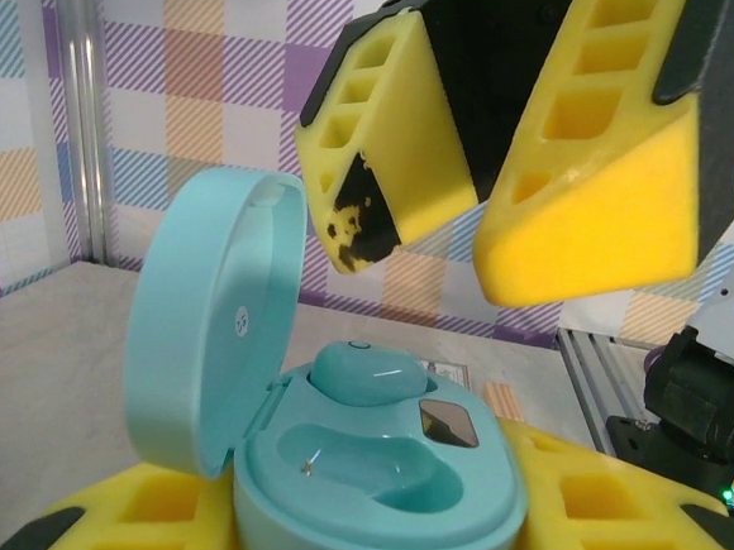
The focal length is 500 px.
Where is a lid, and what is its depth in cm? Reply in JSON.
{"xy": [198, 312], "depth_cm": 5.1}
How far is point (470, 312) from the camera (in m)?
0.752
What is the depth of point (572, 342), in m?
0.701
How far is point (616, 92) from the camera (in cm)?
7.6
